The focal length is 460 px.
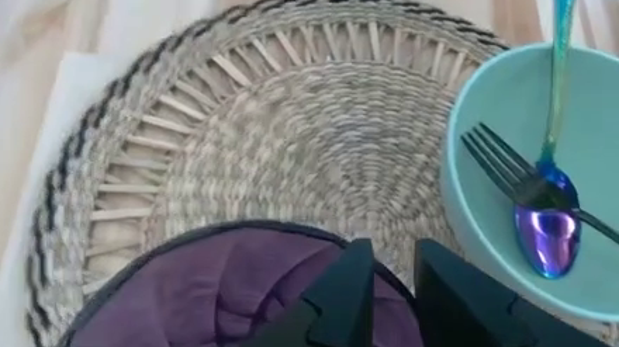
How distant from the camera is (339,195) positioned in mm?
292

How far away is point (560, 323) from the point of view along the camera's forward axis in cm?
6.2

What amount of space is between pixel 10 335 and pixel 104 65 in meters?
0.180

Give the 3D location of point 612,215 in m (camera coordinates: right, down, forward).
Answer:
(0.181, 0.025, 0.254)

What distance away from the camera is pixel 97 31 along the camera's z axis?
1.129 feet

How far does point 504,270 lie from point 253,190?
158 millimetres

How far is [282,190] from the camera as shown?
293 millimetres

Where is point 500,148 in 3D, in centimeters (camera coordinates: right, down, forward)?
(11.6, -1.5, 26.7)

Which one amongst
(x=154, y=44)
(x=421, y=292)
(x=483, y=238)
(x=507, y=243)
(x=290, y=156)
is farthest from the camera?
(x=154, y=44)

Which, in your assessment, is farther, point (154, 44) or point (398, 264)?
point (154, 44)

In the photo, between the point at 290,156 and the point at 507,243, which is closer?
the point at 507,243

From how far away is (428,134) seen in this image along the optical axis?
311mm

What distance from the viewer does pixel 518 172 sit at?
0.851 ft

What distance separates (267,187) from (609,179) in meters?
0.212

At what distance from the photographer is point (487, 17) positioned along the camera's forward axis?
358 millimetres

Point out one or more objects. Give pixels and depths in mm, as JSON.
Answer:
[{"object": "dark fork", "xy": [500, 165], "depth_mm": 263}]

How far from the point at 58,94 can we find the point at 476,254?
0.940 feet

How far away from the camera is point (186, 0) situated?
1.173ft
